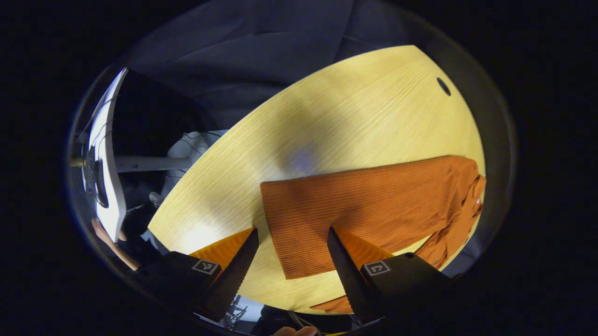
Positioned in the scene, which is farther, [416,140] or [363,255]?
[416,140]

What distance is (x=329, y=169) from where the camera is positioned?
0.463ft

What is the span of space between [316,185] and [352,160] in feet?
0.151

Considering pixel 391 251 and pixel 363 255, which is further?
pixel 391 251

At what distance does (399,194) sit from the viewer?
0.482 feet

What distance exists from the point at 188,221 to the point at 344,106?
22.8 cm

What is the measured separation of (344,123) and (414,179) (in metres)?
0.120

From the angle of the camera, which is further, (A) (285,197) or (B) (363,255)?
(A) (285,197)

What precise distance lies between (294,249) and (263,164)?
10.8 centimetres

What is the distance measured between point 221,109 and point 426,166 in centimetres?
90.8

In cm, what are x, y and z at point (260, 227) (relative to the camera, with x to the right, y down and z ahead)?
(-3.9, 6.7, 14.0)

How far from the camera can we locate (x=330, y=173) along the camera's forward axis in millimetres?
141

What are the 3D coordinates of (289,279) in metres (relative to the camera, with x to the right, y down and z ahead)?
(-0.011, 0.155, 0.139)

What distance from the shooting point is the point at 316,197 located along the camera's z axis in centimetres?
13.9

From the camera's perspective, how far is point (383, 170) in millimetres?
143

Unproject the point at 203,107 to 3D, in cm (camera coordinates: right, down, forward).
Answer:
(-54.8, -41.6, 67.0)

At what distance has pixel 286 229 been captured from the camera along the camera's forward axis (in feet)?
0.460

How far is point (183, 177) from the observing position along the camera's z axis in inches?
5.04

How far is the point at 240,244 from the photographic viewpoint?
0.101 m

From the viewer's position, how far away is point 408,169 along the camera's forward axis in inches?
5.70

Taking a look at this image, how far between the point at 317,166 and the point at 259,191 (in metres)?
0.061
